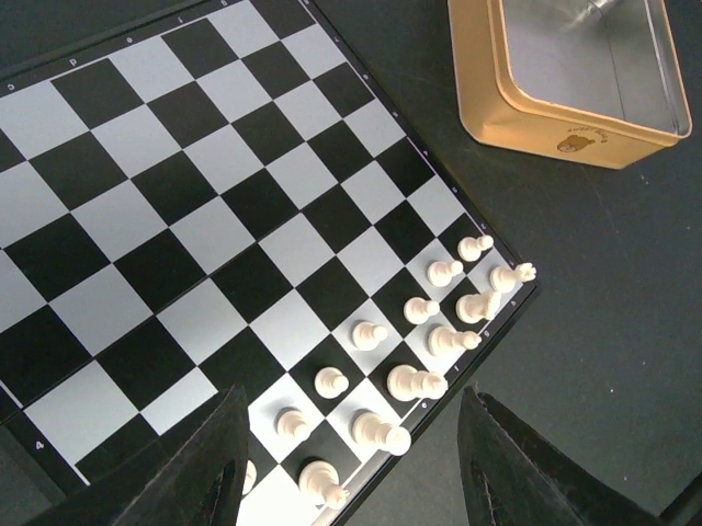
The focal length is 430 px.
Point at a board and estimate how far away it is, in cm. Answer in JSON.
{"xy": [185, 207], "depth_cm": 22.3}
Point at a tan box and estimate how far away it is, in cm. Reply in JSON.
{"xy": [547, 109], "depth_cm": 28.4}
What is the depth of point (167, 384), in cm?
20.2
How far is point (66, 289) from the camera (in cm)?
19.6
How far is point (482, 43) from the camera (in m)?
0.305
